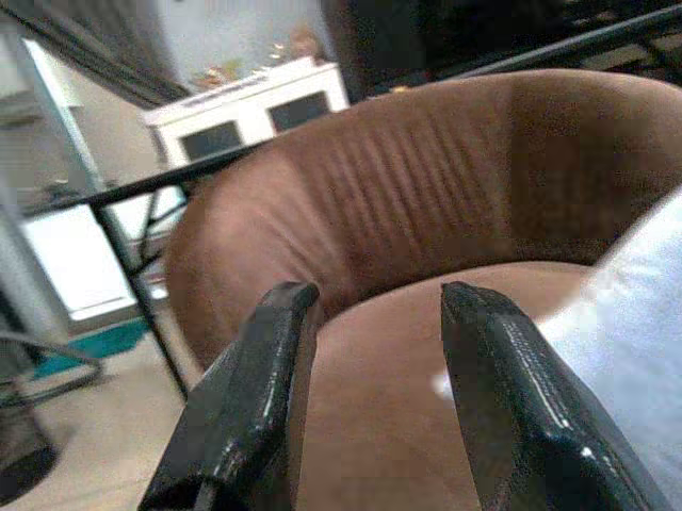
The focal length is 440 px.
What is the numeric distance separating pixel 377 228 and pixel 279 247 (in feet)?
0.615

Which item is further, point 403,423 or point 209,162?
point 209,162

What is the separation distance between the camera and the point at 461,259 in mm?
807

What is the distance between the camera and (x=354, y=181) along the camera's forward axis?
2.670ft

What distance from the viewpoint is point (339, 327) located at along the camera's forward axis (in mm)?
741

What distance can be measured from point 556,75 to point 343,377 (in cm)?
63.2

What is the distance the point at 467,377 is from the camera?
0.278ft

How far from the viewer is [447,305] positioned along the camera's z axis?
9.9 centimetres

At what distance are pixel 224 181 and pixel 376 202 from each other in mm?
278

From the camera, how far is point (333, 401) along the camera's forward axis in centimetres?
52.4

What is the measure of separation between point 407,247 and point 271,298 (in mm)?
734

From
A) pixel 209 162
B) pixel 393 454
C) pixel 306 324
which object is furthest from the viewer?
pixel 209 162

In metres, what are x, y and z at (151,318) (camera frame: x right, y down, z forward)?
(-0.513, 0.167, 1.145)

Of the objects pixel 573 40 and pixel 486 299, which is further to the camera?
pixel 573 40

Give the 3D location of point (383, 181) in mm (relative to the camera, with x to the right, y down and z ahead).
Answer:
(71, -140, 811)

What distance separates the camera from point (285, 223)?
0.763 m

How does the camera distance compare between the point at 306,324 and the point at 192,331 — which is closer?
the point at 306,324

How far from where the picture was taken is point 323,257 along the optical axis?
2.580ft

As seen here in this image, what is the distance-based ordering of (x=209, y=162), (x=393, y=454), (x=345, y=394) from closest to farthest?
(x=393, y=454) → (x=345, y=394) → (x=209, y=162)

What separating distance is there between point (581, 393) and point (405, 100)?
857mm

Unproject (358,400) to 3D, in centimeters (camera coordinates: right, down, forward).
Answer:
(1.6, 17.1, 51.0)

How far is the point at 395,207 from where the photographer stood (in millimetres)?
804

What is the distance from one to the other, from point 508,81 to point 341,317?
53.4 centimetres
